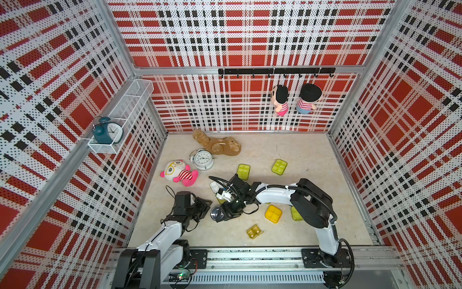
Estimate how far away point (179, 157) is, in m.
1.108
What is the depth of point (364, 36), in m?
0.814
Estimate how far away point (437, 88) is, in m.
0.597
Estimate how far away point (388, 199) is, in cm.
80.4
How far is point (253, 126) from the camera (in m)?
1.276
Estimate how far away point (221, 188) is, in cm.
84.9
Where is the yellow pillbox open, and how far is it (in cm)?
(273, 214), 86.5 cm
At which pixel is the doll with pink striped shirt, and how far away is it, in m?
(279, 97), 0.973 m
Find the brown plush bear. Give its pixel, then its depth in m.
(227, 146), 1.035 m
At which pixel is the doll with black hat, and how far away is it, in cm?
(310, 93), 94.6 cm
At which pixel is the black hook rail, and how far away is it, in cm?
(330, 70), 90.2 cm
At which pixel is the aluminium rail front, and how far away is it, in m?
(391, 258), 0.762 m
